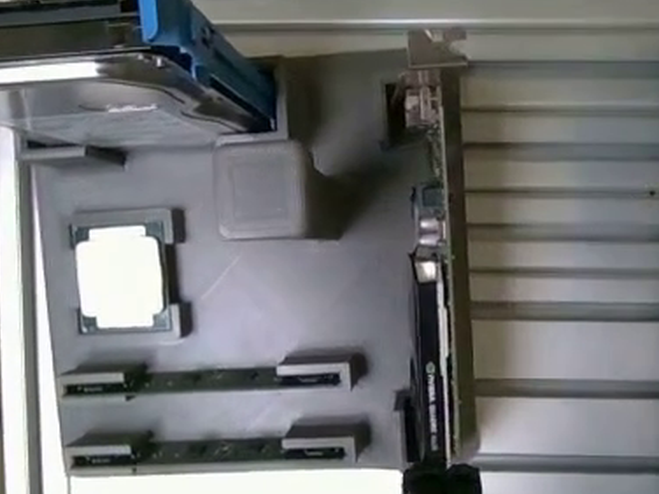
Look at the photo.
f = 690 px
Input: Check: the ram near x=211, y=375 nearer than 30 in to camera? Answer yes or no.
Output: yes
Input: Tell me how far it is between the ram near x=211, y=375 and the grey tray near x=340, y=296. Round it.
Output: 3 in
Input: Estimate how far from the lens the grey tray near x=340, y=296 is. Round it.
Output: 13 in
Input: Which has the lower depth value, the point at x=433, y=142 or the point at x=645, y=53?
Output: the point at x=433, y=142
Input: Need depth of the point at x=255, y=466 from the camera. Round it.
Output: 13 in
Input: How far does the point at x=92, y=382 lie from the point of view of this shot? Round it.
Output: 13 in
